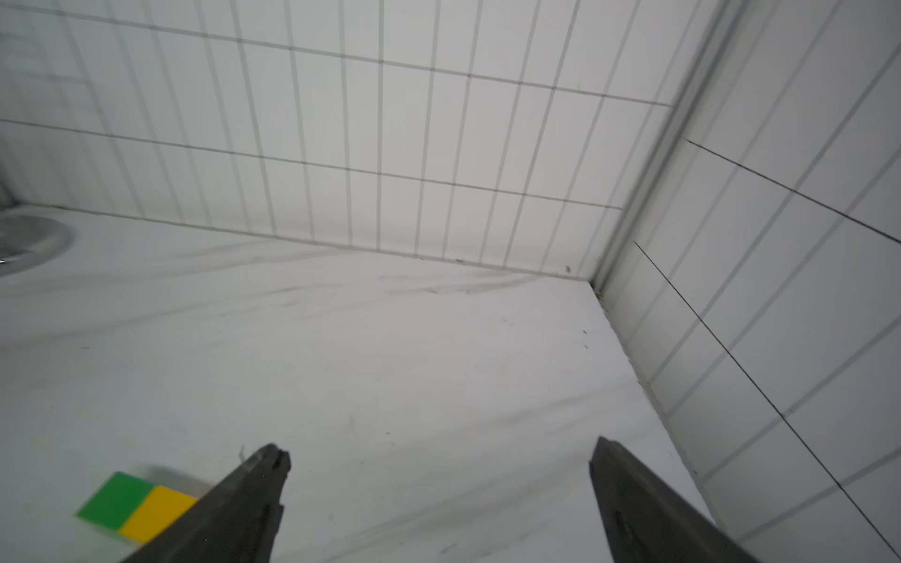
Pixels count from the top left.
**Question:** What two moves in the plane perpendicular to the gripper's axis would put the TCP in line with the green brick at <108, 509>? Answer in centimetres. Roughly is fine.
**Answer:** 25 cm left, 16 cm down

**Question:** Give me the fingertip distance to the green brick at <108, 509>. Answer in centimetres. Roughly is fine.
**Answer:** roughly 31 cm

